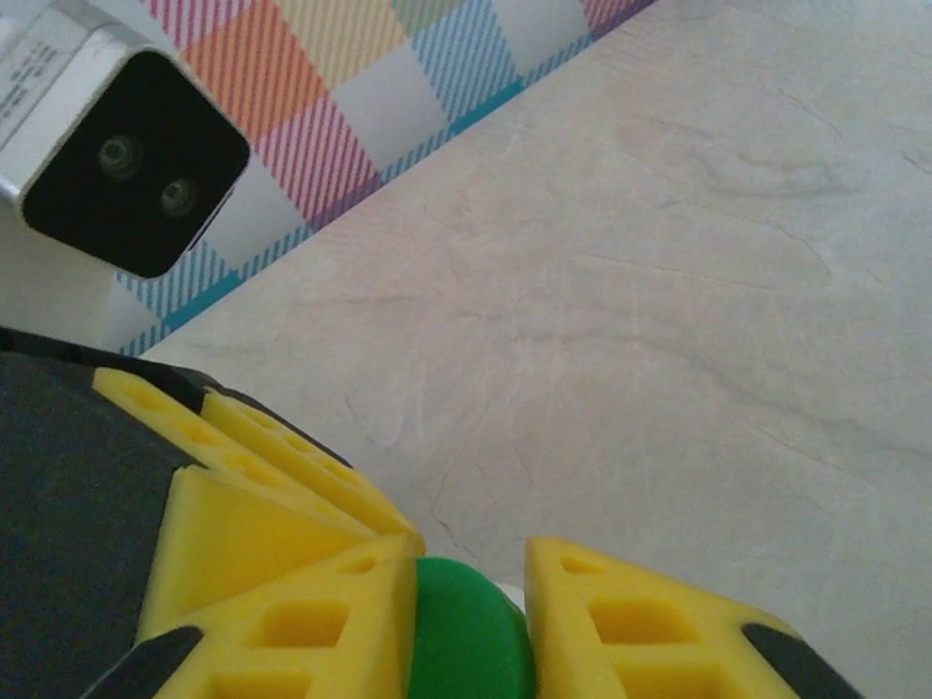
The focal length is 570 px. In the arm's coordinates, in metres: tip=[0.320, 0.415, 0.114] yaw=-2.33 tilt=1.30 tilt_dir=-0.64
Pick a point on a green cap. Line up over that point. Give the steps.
Green cap: at (463, 648)
Going straight down, the gripper lands at: (469, 568)
Offset right in the picture ≈ -0.001 m
Offset up in the picture ≈ -0.012 m
Picture right, in the arm's axes = (cos(yaw), sin(yaw)) = (cos(-2.33), sin(-2.33)) = (-0.688, -0.725)
Picture up, in the arm's axes = (-sin(yaw), cos(yaw)) = (0.725, -0.688)
Move = offset right × picture right + offset up × picture up = -0.001 × (-0.688, -0.725) + (-0.012) × (0.725, -0.688) = (-0.008, 0.009) m
Goal = tip + move = (0.320, 0.415) + (-0.008, 0.009) = (0.312, 0.424) m
Distance to move = √((-0.008)² + 0.009²) = 0.012 m
Already lined up (within 0.02 m)? 0.012 < 0.02, so yes
